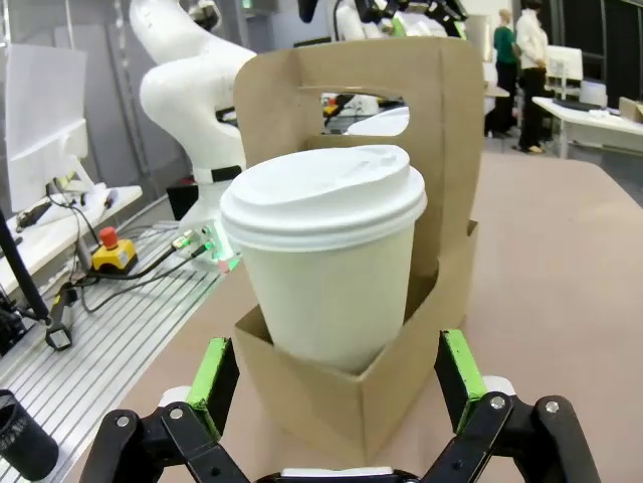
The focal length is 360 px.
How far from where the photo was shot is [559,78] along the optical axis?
12.920ft

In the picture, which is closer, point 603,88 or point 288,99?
point 288,99

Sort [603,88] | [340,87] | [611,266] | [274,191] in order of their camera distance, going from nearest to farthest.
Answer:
[274,191] → [340,87] → [611,266] → [603,88]

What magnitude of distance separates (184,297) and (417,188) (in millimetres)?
580

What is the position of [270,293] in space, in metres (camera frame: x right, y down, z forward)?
(-0.021, 0.018, 0.147)

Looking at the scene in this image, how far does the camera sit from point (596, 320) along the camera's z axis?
266 mm

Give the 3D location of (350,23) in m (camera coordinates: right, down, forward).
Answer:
(0.152, -1.209, 1.693)

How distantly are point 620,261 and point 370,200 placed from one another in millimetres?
397

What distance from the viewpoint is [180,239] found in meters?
0.69

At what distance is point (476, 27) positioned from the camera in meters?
4.71

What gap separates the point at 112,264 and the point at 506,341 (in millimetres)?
756

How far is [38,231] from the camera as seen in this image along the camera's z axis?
0.75 m

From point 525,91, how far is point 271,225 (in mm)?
4411

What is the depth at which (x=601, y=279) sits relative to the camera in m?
0.31

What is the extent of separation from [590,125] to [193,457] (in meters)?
1.55

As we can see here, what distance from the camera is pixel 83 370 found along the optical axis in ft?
1.57

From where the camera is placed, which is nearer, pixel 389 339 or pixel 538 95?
pixel 389 339

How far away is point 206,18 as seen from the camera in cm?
171.3

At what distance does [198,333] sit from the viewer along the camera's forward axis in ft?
1.08

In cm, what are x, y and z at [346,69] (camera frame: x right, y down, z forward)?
(1.3, -9.5, 17.8)

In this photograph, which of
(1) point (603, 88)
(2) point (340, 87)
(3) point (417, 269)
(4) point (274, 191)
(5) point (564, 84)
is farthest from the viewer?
(5) point (564, 84)

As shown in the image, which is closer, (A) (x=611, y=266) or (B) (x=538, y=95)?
(A) (x=611, y=266)

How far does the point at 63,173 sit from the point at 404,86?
0.98 m
